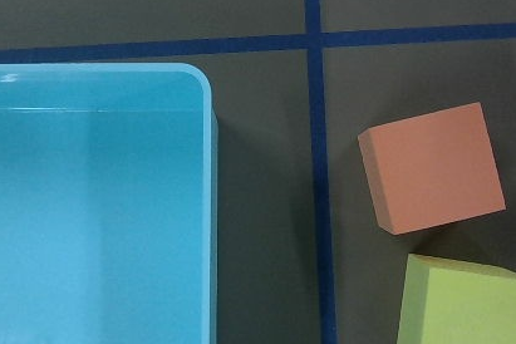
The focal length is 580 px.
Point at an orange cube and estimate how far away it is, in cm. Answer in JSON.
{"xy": [432, 167], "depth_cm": 32.3}
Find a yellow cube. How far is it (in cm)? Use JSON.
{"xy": [468, 325], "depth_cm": 31.5}
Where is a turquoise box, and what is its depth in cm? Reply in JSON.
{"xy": [42, 266], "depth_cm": 38.1}
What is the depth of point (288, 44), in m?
0.39
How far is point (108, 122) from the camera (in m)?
0.39
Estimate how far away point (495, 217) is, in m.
0.38
